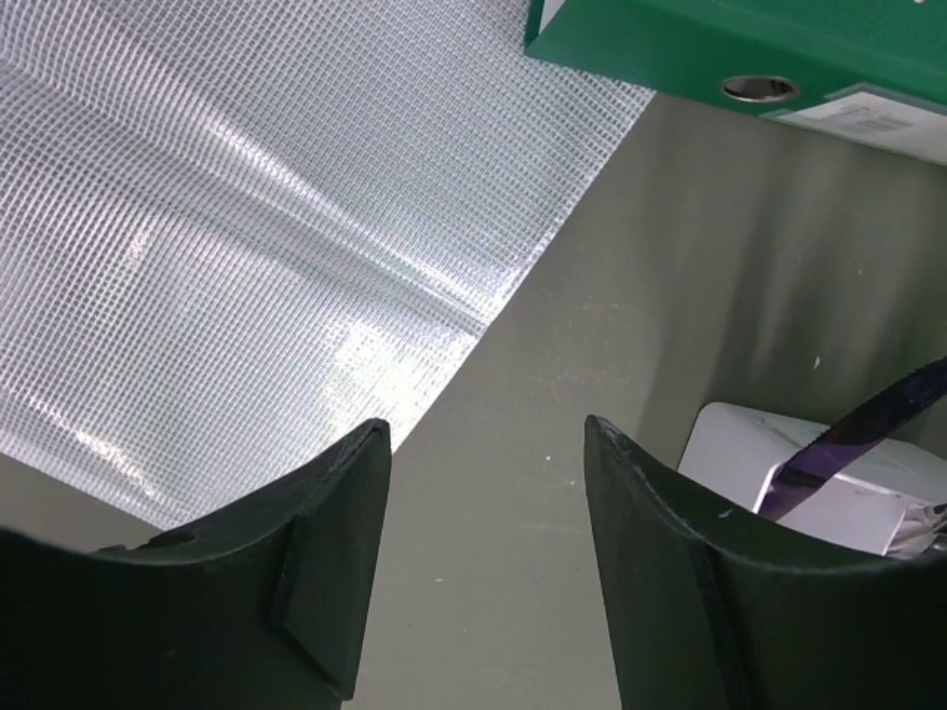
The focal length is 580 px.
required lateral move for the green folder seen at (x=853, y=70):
right
